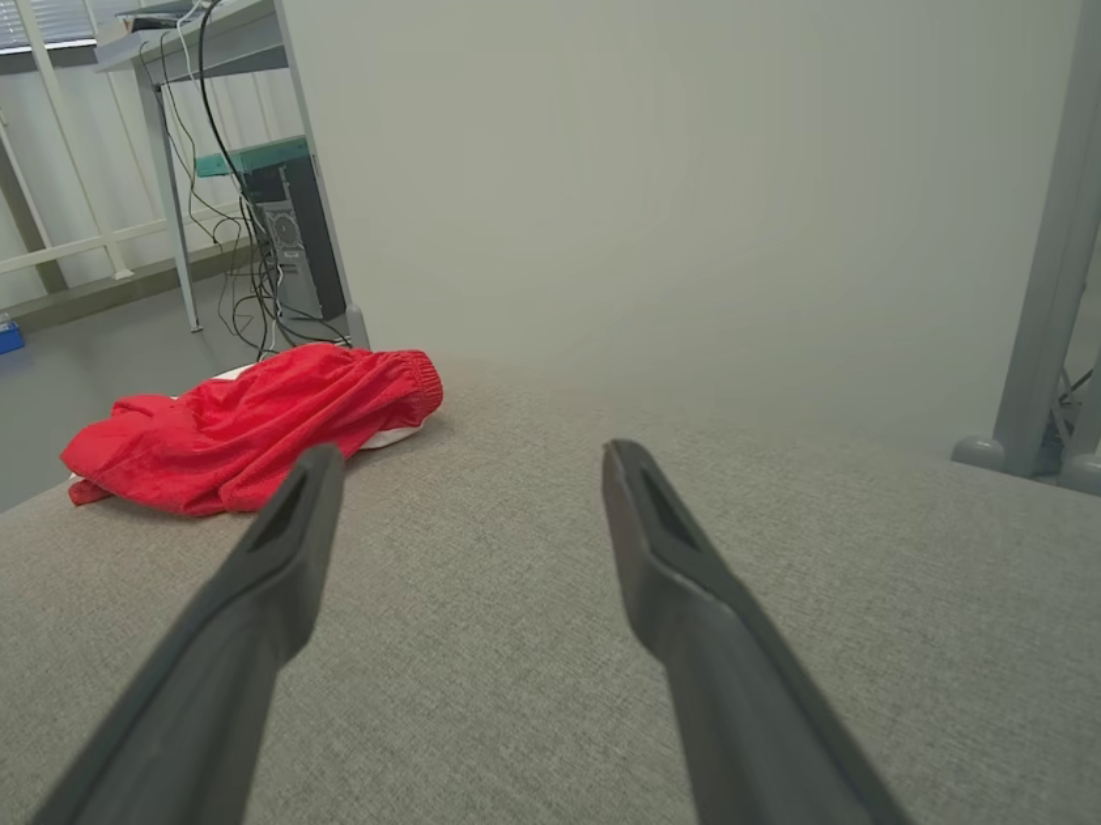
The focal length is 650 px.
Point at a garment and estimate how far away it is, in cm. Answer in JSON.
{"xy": [194, 454], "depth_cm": 35.9}
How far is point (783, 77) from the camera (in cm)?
53.3
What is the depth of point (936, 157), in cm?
48.0
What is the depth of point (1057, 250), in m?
0.453
